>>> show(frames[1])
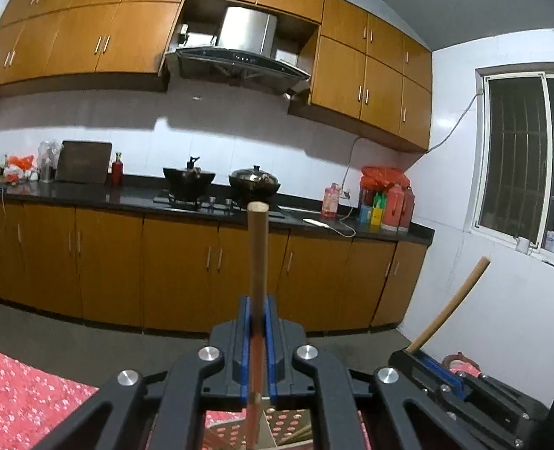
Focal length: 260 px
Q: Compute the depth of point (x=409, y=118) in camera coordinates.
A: 5.6 ft
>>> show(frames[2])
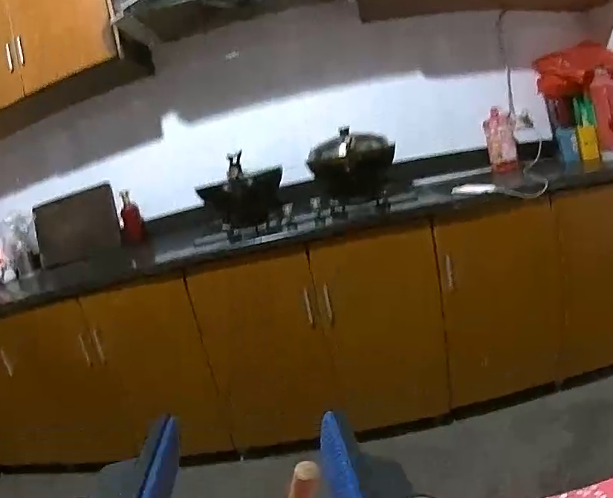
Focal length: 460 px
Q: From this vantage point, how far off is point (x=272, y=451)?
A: 4.9 ft
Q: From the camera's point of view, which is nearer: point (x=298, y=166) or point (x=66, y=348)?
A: Point (x=66, y=348)
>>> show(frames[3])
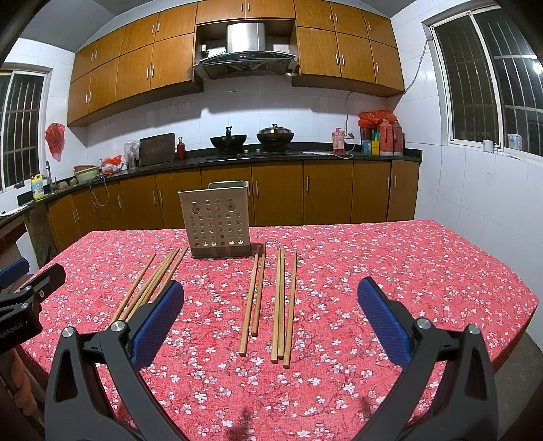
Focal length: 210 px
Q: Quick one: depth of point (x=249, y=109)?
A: 6.0 ft
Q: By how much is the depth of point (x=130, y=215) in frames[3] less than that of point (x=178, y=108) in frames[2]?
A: 1.0 ft
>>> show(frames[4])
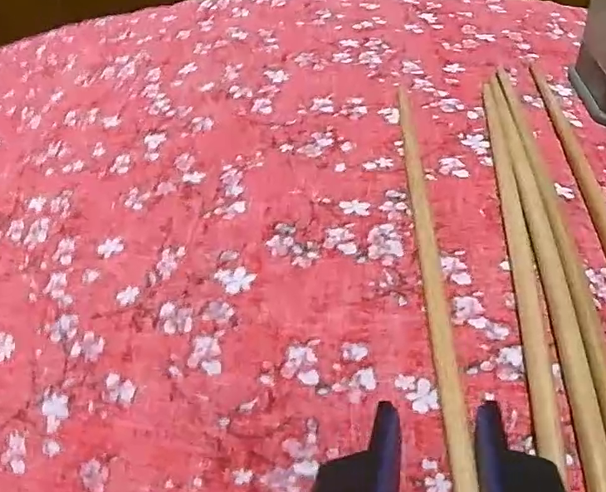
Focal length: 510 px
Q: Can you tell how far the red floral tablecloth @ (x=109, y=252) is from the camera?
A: 0.6 ft
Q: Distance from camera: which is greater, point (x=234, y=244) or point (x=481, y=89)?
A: Point (x=481, y=89)
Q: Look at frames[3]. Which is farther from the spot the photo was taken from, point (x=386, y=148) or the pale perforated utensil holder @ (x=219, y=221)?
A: Point (x=386, y=148)
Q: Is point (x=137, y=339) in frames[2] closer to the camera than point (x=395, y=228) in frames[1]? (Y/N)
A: Y
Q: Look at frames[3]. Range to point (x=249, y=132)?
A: 6.2 ft
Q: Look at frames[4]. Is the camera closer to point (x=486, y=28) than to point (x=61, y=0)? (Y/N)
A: Y
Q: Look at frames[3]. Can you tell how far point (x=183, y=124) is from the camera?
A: 5.9 ft
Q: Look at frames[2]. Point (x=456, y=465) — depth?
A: 4.0 ft
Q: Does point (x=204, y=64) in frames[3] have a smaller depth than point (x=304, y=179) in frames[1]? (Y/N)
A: Y
